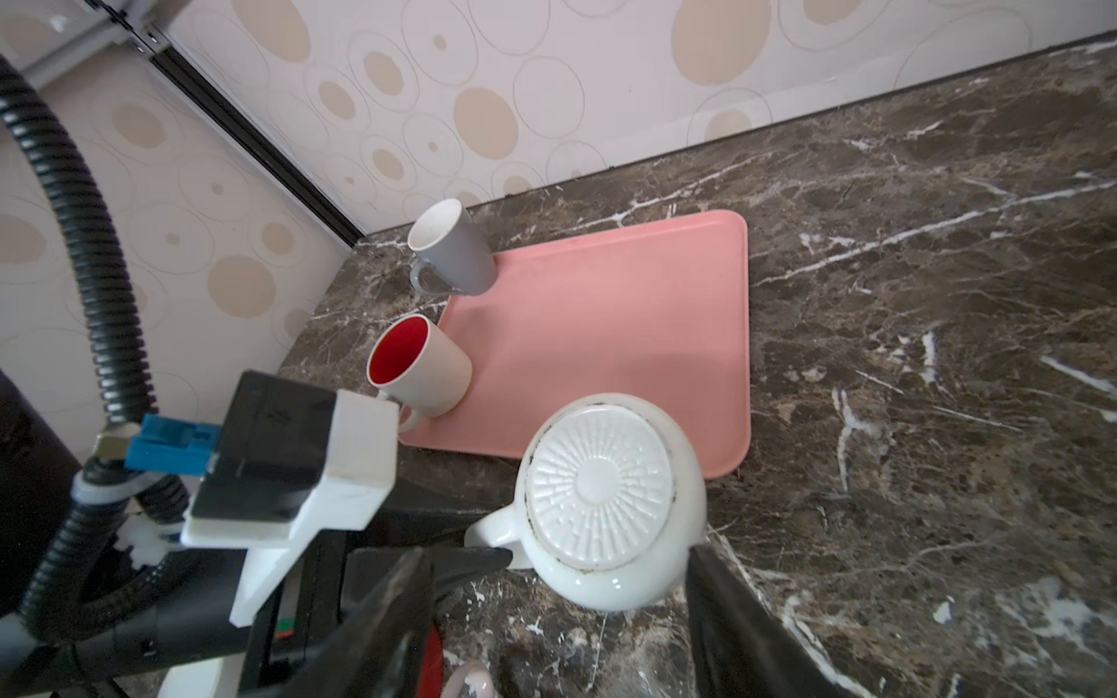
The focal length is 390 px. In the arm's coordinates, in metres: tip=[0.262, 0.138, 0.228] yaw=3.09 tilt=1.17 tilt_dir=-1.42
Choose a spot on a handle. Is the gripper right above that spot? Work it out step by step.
Handle: at (494, 531)
Spot straight below the gripper: (647, 604)
Offset right in the image ≈ -0.072 m
Offset up in the image ≈ 0.032 m
Image right, in the arm's axes = (cos(yaw), sin(yaw)) = (cos(3.09), sin(3.09)) = (-0.999, 0.052)
Image up, in the arm's axes = (-sin(yaw), cos(yaw)) = (-0.052, -0.999)
Move = offset right * image right + offset up * image up = -0.072 * (-0.999, 0.052) + 0.032 * (-0.052, -0.999) = (0.070, -0.036) m
Target = tip + move = (0.262, 0.138) + (0.070, -0.036) = (0.332, 0.102) m
Distance to move = sqrt(0.070^2 + (-0.036)^2) = 0.079 m
Lined up (within 0.02 m)? 0.079 >= 0.02, so no
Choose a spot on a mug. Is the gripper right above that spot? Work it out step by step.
Mug: at (603, 519)
Spot straight below the gripper: (647, 604)
Offset right in the image ≈ -0.014 m
Offset up in the image ≈ 0.030 m
Image right, in the arm's axes = (cos(yaw), sin(yaw)) = (cos(3.09), sin(3.09)) = (-0.999, 0.052)
Image up, in the arm's axes = (-sin(yaw), cos(yaw)) = (-0.052, -0.999)
Move = offset right * image right + offset up * image up = -0.014 * (-0.999, 0.052) + 0.030 * (-0.052, -0.999) = (0.012, -0.031) m
Target = tip + move = (0.262, 0.138) + (0.012, -0.031) = (0.274, 0.107) m
Distance to move = sqrt(0.012^2 + (-0.031)^2) = 0.033 m
Lined up (within 0.02 m)? 0.033 >= 0.02, so no
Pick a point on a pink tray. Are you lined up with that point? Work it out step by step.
Pink tray: at (618, 311)
Spot straight below the gripper: (647, 604)
Offset right in the image ≈ -0.026 m
Offset up in the image ≈ 0.261 m
Image right, in the arm's axes = (cos(yaw), sin(yaw)) = (cos(3.09), sin(3.09)) = (-0.999, 0.052)
Image up, in the arm's axes = (-sin(yaw), cos(yaw)) = (-0.052, -0.999)
Move = offset right * image right + offset up * image up = -0.026 * (-0.999, 0.052) + 0.261 * (-0.052, -0.999) = (0.012, -0.262) m
Target = tip + move = (0.262, 0.138) + (0.012, -0.262) = (0.274, -0.124) m
Distance to move = sqrt(0.012^2 + (-0.262)^2) = 0.262 m
Lined up (within 0.02 m)? 0.262 >= 0.02, so no
